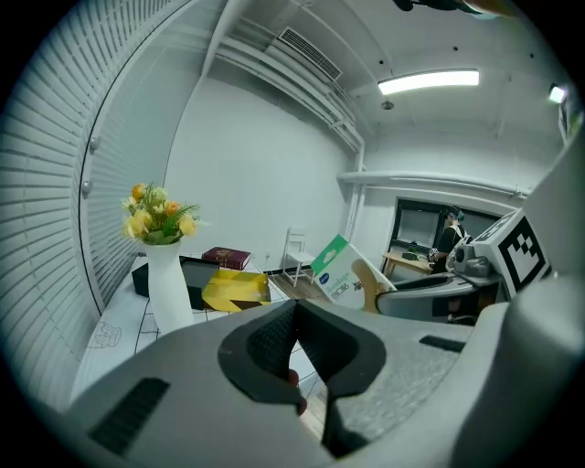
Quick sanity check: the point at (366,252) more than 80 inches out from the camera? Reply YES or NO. YES
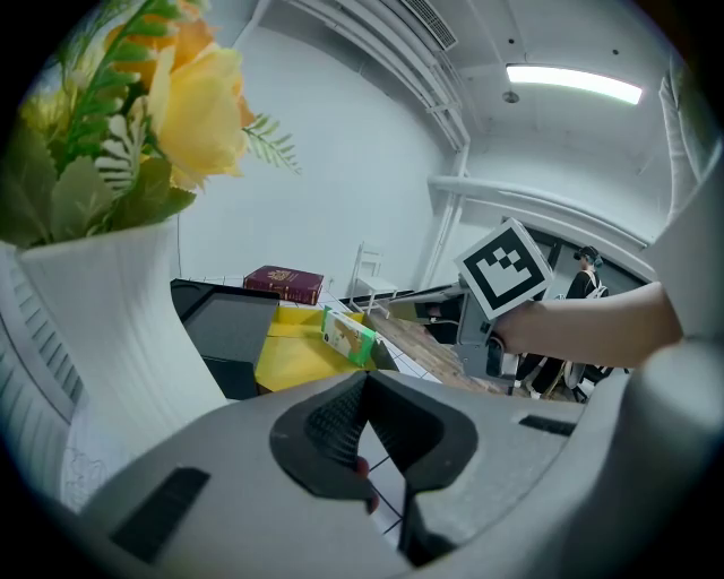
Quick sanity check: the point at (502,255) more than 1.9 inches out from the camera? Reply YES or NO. YES
